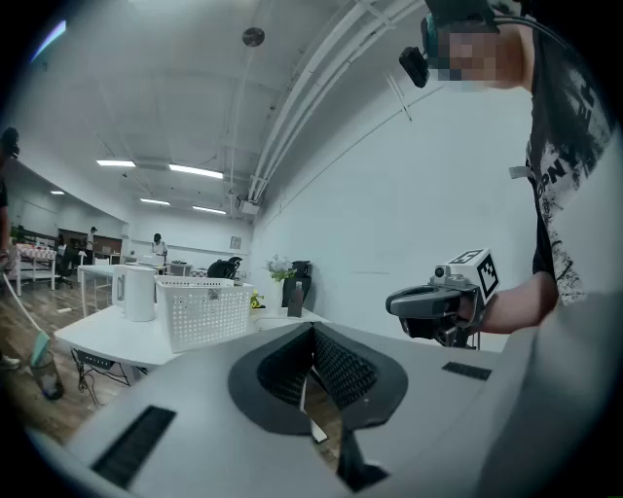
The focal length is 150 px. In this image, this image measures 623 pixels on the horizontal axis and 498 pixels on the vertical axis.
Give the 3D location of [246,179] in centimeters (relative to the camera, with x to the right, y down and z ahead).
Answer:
(-191.8, -209.5, 389.9)

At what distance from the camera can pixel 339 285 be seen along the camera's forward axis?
45.84 inches

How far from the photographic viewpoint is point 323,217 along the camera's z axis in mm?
1469

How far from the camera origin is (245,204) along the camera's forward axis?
13.902 feet

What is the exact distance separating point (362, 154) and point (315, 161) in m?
0.872

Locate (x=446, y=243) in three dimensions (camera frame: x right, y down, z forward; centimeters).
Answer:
(62.3, -3.0, 54.2)

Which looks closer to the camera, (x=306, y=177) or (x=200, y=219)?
(x=306, y=177)

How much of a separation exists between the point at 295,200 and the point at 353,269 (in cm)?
156.2

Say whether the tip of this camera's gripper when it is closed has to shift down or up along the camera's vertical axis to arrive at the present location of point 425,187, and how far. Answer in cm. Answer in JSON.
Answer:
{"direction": "up", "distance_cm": 38.8}

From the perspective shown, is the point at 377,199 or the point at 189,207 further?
the point at 189,207

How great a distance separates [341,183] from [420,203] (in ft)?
2.544

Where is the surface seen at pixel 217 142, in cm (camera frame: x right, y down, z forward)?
(-214.3, -246.0, 256.7)

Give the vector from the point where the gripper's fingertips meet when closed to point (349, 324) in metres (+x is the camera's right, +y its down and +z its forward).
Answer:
(0.273, 0.494, 0.889)

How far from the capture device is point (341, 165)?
128.8 cm

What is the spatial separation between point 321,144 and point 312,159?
9.18 inches

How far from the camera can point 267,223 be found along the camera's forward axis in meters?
3.815

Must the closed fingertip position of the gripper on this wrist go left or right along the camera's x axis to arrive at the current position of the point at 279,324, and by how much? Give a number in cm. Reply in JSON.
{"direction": "left", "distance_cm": 17.5}

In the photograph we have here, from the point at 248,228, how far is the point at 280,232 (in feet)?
13.738

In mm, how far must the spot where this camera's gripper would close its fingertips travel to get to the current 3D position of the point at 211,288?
468

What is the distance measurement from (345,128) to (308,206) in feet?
3.249

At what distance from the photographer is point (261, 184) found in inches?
115.49

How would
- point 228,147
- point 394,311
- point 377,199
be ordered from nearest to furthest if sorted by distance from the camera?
point 394,311 → point 377,199 → point 228,147

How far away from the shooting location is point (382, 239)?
2.849 ft

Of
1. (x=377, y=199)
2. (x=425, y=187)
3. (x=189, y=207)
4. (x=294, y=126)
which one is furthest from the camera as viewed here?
(x=189, y=207)

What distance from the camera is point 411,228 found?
2.312 feet

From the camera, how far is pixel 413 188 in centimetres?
69.5

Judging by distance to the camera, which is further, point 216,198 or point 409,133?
point 216,198
